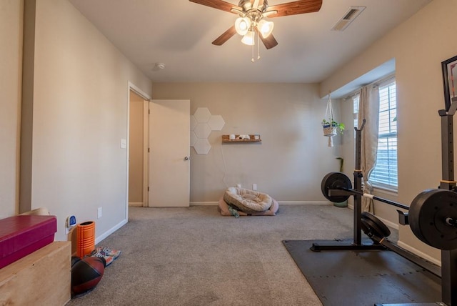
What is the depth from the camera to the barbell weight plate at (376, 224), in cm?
193.6
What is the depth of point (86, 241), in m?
1.87
